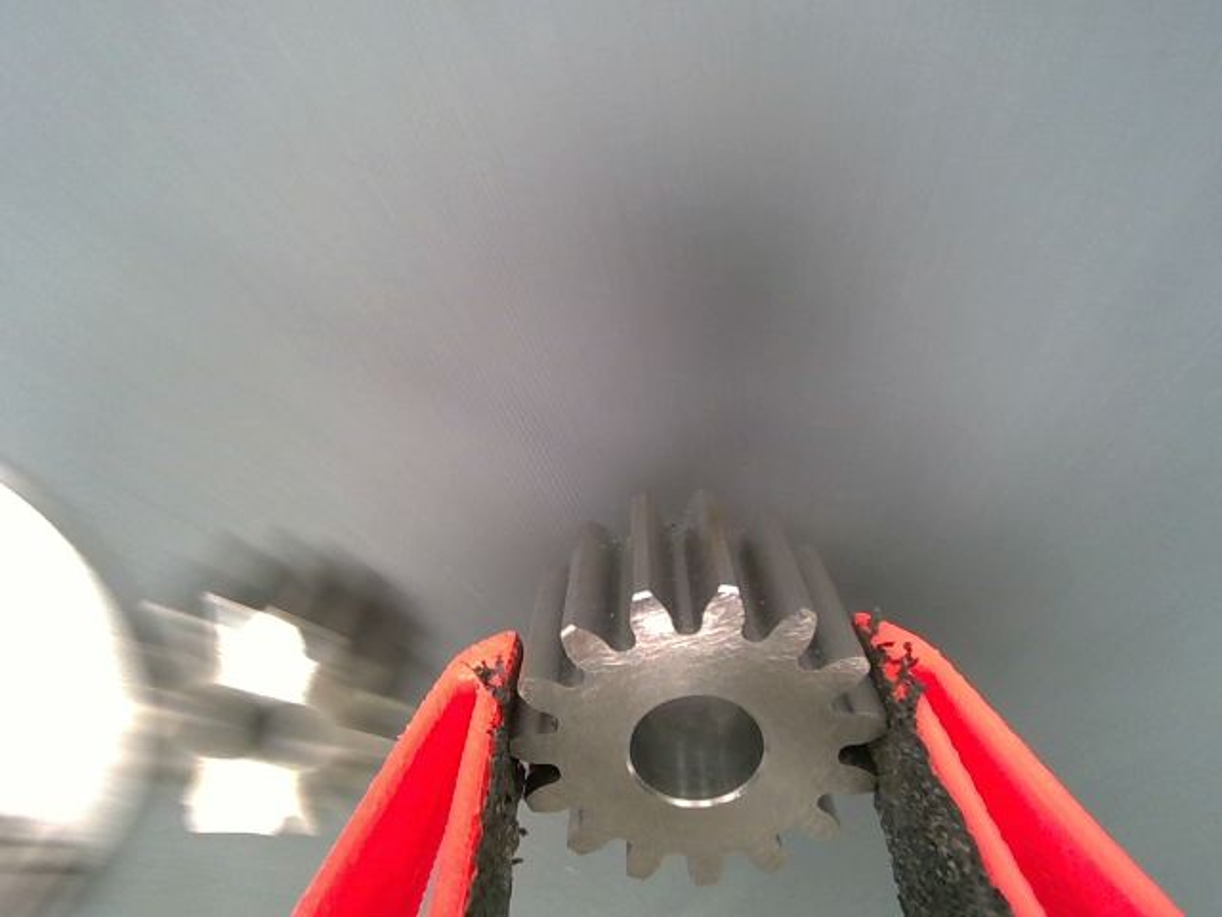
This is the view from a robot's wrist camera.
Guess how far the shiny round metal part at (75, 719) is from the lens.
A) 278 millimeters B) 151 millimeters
B
